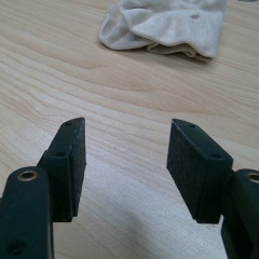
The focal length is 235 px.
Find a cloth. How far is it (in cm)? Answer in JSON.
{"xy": [166, 24], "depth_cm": 21.0}
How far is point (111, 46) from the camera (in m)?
0.223
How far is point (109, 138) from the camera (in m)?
0.161
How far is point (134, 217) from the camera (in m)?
0.130
